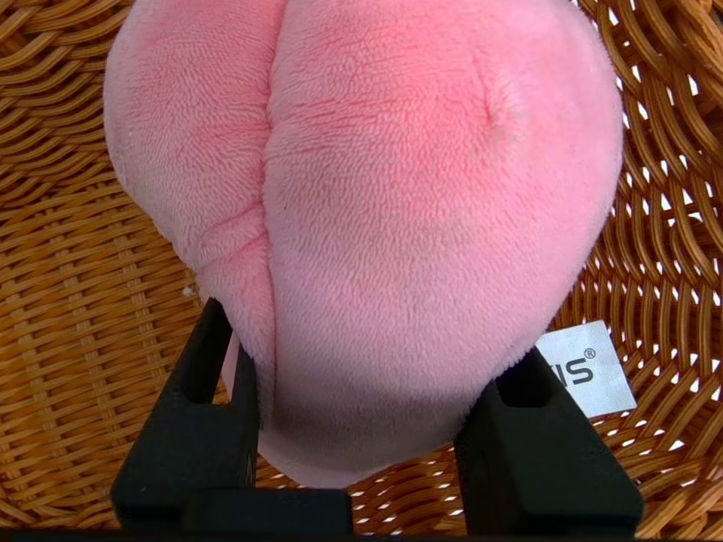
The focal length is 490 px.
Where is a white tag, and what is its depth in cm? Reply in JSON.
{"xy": [575, 347], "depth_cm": 15.5}
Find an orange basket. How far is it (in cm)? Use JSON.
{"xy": [10, 303], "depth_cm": 19.5}
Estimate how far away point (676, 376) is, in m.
0.138
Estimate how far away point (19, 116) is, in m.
0.155
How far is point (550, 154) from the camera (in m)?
0.071
